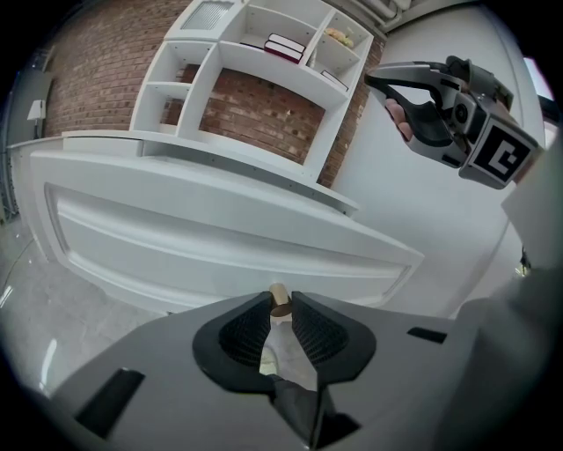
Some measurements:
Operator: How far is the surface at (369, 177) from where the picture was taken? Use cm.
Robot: 73.2 cm.
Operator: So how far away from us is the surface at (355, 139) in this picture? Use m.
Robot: 0.840 m.
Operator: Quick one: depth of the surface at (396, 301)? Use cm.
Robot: 43.2 cm.
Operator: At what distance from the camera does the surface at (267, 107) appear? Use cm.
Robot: 67.8 cm.
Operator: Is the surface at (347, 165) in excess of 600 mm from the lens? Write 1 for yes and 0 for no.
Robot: 1
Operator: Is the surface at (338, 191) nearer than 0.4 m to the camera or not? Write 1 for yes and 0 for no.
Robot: 0
